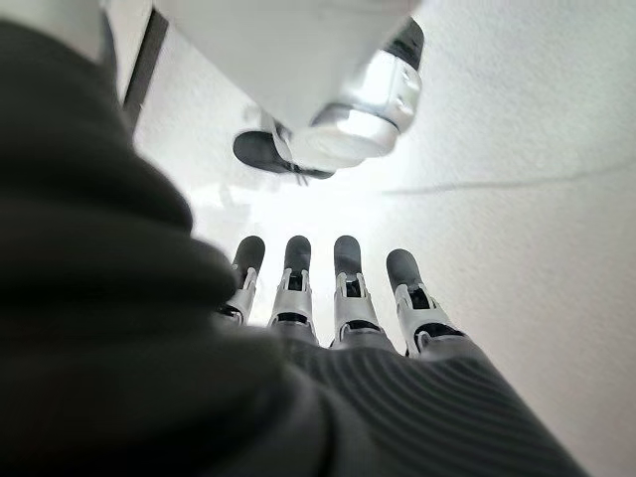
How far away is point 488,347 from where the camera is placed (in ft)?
1.974

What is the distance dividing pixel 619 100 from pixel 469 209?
1.137ft

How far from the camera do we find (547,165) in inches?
21.54

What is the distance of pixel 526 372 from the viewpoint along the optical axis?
60.5 centimetres

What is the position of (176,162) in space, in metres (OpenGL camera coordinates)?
(-0.214, 0.145, -0.541)

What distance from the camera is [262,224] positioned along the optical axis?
1.857 feet

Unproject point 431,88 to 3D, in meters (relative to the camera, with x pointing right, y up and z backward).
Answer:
(0.249, 0.274, -0.529)

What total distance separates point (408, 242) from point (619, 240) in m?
0.415

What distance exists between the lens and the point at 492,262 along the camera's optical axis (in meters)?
0.573

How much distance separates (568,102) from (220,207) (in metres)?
0.674

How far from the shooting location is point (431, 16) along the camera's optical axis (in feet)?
1.664

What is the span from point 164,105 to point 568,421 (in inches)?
41.20

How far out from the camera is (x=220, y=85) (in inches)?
20.39

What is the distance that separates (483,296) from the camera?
0.583 metres

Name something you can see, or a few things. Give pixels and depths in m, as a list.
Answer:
- pale floor (516, 150): 0.545 m
